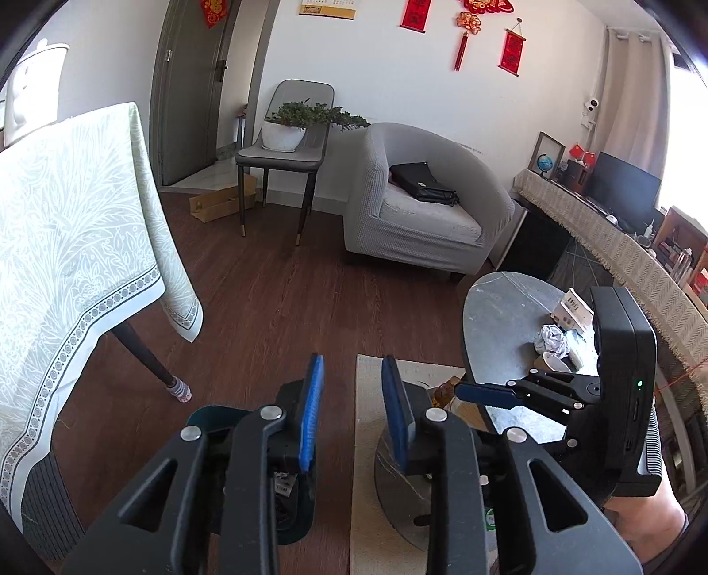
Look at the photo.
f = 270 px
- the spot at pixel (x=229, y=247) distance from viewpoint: 4ft
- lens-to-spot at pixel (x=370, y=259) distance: 5ft
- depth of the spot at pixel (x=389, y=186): 4ft
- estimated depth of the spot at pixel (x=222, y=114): 7ft
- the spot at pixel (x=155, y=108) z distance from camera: 4ft
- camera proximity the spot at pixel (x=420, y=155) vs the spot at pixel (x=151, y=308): the spot at pixel (x=151, y=308)
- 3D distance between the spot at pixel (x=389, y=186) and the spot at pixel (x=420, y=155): 1ft
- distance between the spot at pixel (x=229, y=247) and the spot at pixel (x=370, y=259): 2ft
